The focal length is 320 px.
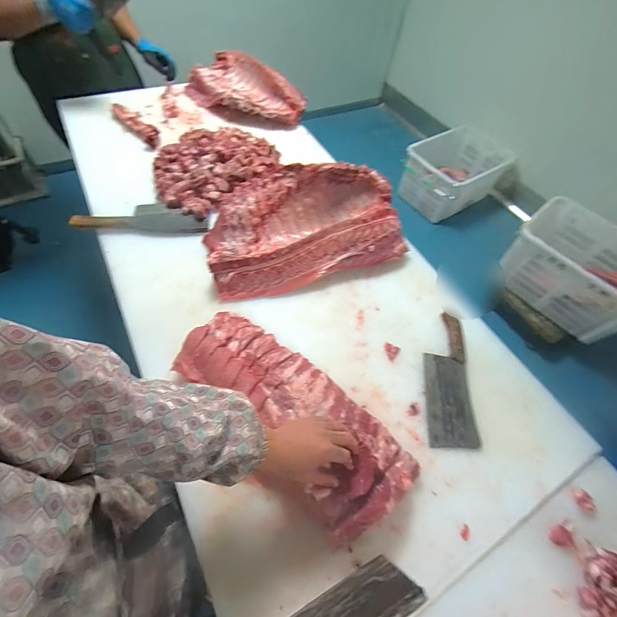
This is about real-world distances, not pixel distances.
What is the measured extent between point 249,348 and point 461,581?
55.7 cm

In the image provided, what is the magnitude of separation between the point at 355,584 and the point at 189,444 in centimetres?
35.3

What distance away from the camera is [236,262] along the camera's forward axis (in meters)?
0.789

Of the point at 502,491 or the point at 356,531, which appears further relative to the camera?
the point at 502,491

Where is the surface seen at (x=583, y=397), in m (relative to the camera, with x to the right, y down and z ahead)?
(1.444, 0.468, 1.695)

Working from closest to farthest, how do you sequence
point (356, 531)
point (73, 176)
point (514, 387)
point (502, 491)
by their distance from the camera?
1. point (356, 531)
2. point (502, 491)
3. point (514, 387)
4. point (73, 176)

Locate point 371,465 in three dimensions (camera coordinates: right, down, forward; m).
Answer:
(0.112, 0.279, 0.575)

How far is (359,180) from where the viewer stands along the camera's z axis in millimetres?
949

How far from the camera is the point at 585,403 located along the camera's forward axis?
1664mm

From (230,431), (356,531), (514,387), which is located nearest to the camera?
(230,431)

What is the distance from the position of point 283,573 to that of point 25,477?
47.8 centimetres

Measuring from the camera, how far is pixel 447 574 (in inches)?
21.81

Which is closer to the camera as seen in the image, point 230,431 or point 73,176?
point 230,431

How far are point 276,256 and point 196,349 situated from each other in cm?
29.9

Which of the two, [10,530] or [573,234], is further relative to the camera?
[573,234]

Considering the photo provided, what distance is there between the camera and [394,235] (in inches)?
35.99

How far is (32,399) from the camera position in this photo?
10.53 inches

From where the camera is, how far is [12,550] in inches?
7.95

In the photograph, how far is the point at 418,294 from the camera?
86.3cm

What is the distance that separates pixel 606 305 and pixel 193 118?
1.966 metres

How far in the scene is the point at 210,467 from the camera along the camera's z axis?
409mm

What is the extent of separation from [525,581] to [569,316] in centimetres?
147.6

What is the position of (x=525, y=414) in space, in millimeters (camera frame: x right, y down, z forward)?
(482, 235, 717)
